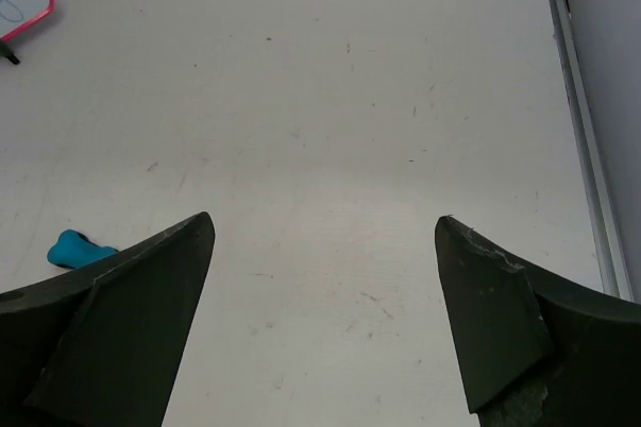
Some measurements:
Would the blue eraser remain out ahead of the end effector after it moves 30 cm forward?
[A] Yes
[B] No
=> B
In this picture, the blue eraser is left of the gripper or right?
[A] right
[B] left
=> B
